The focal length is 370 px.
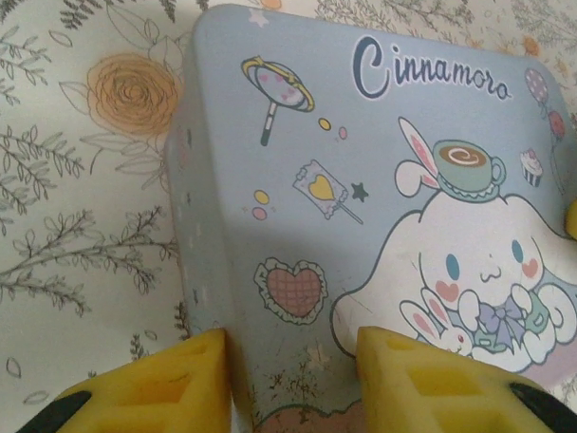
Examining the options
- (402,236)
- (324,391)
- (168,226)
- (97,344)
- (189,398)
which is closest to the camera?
(189,398)

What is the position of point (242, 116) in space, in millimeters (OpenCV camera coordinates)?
(-12, -25, 94)

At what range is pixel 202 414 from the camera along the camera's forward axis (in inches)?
2.44

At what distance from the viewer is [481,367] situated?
6.9cm

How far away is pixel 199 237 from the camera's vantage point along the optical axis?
10.9 cm

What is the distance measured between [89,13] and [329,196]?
0.143 metres

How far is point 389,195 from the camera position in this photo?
4.31 inches

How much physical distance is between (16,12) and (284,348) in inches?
6.64

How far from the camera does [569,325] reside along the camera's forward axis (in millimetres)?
133

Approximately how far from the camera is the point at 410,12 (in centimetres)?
26.0

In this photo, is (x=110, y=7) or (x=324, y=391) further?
(x=110, y=7)

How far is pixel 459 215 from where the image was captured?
0.121m

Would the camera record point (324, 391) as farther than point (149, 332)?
No

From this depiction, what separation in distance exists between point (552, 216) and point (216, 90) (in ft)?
0.446

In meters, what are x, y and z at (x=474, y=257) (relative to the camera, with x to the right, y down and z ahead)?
(0.060, 0.013, 0.119)

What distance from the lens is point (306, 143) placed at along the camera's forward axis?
0.328 ft

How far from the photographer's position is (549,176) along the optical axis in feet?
0.488

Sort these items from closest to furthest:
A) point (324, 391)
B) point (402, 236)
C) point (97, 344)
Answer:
point (324, 391), point (402, 236), point (97, 344)

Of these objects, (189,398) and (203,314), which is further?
(203,314)

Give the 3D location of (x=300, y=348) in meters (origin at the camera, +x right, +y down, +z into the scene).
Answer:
(0.003, 0.031, 0.087)

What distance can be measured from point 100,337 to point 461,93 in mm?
160

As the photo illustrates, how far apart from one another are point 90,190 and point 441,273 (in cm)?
13.1

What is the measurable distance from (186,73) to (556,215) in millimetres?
147
